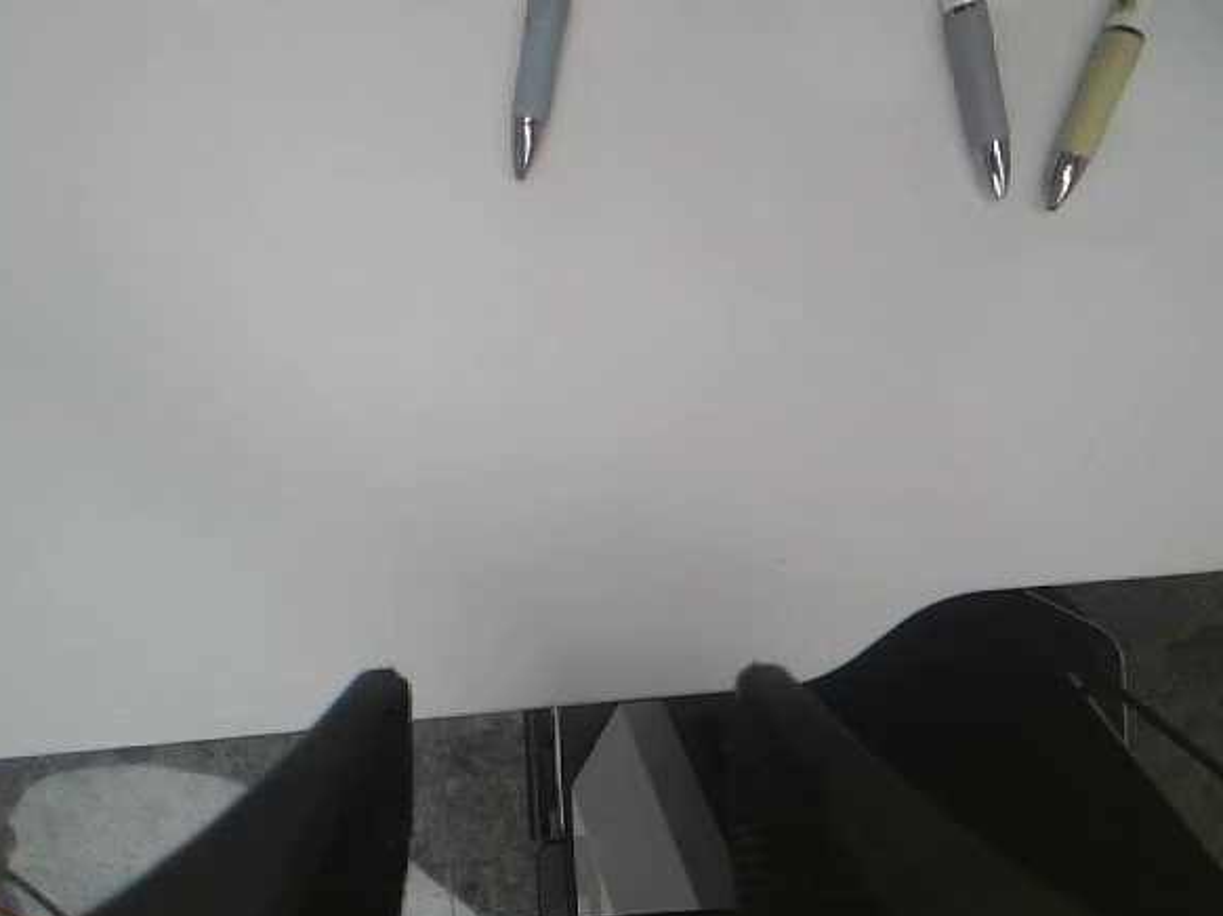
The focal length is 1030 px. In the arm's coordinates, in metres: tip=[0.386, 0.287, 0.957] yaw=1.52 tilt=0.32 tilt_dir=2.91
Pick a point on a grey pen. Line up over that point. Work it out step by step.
Grey pen: at (539, 72)
Where the gripper would land: (525, 537)
Error right in the image ~ 0.003 m
Error up in the image ~ 0.135 m
Image right, in the arm's axes = (cos(yaw), sin(yaw)) = (cos(1.52), sin(1.52)) = (0.051, 0.999)
Image up, in the arm's axes = (-sin(yaw), cos(yaw)) = (-0.999, 0.051)
Move = error right * image right + error up * image up = 0.003 * (0.051, 0.999) + 0.135 * (-0.999, 0.051) = (-0.135, 0.010) m
Target = tip + move = (0.386, 0.287) + (-0.135, 0.010) = (0.251, 0.297) m
Length of the move = sqrt((-0.135)**2 + 0.010**2) = 0.135 m
Lined up before the move (within 0.02 m)? 0.135 >= 0.02, so no
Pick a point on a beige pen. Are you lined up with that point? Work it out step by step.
Beige pen: at (1118, 51)
Where the gripper would land: (525, 537)
Error right in the image ~ 0.172 m
Error up in the image ~ 0.145 m
Image right, in the arm's axes = (cos(yaw), sin(yaw)) = (cos(1.52), sin(1.52)) = (0.051, 0.999)
Image up, in the arm's axes = (-sin(yaw), cos(yaw)) = (-0.999, 0.051)
Move = error right * image right + error up * image up = 0.172 * (0.051, 0.999) + 0.145 * (-0.999, 0.051) = (-0.136, 0.179) m
Target = tip + move = (0.386, 0.287) + (-0.136, 0.179) = (0.250, 0.466) m
Length of the move = sqrt((-0.136)**2 + 0.179**2) = 0.225 m
Lined up (within 0.02 m)? 0.225 >= 0.02, so no
